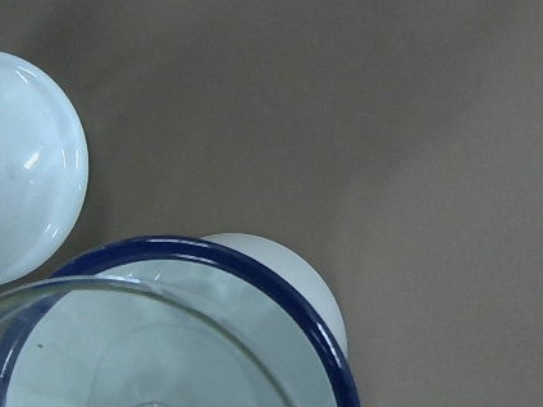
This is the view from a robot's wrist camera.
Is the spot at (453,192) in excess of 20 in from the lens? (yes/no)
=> No.
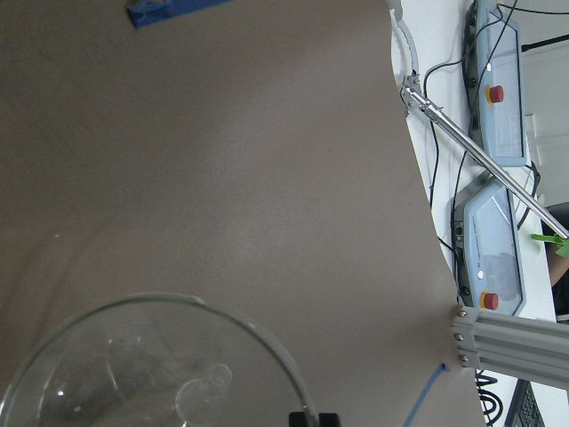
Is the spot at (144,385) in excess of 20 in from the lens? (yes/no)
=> No.
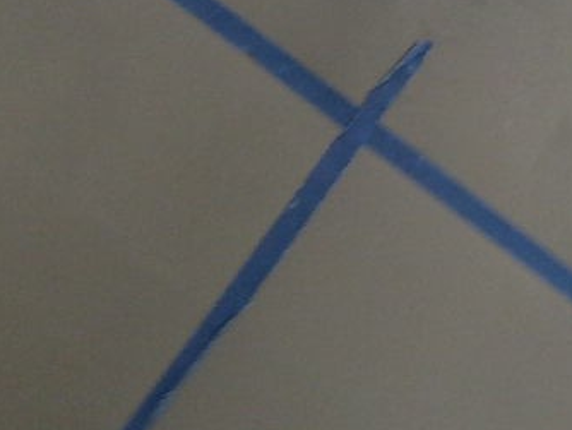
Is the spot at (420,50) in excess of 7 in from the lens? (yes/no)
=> Yes.
